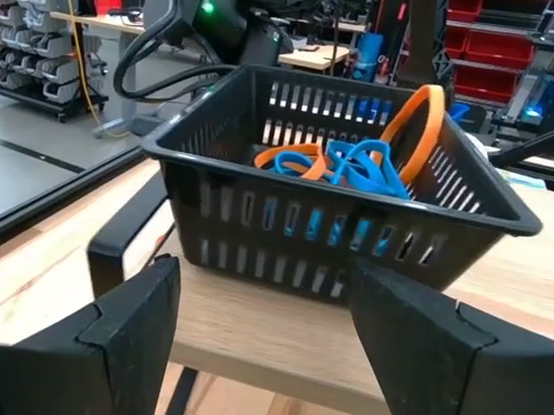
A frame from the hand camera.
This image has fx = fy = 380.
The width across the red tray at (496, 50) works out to 26.1 centimetres.
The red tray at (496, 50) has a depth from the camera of 349.3 centimetres.
